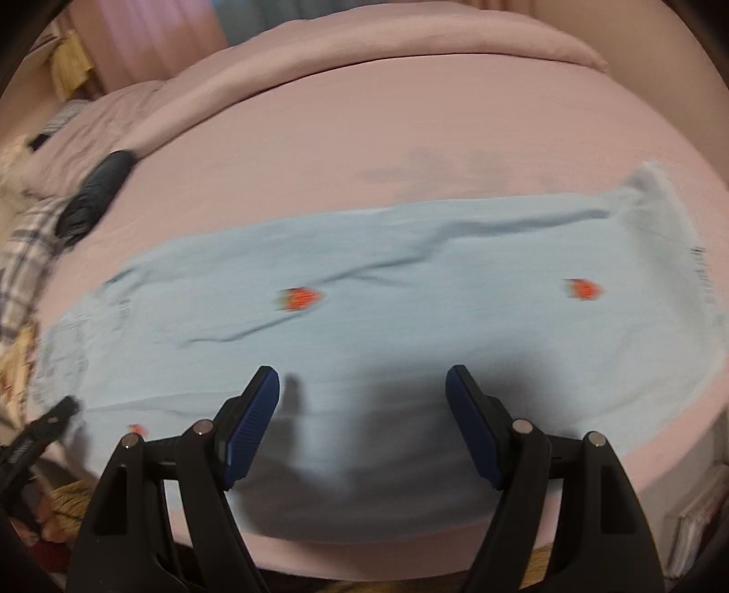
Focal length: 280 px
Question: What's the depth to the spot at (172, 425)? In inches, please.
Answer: about 4.7 in

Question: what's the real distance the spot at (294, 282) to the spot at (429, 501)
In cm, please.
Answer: about 13.1 cm

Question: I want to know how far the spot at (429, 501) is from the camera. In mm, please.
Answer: about 90 mm

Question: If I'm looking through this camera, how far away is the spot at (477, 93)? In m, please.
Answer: about 0.246 m

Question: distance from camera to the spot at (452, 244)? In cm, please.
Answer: about 14.9 cm

